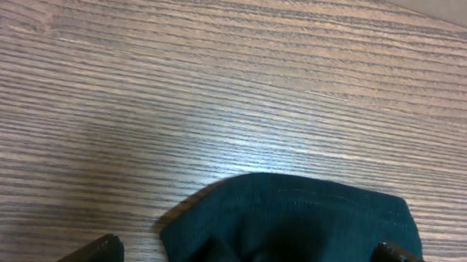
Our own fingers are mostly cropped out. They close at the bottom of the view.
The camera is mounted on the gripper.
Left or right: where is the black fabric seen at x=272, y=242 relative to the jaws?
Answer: Right
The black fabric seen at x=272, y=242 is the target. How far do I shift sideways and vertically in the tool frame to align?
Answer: Right: 1.3 centimeters, then down: 3.5 centimeters
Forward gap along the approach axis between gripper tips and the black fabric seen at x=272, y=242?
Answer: About 4.0 centimeters
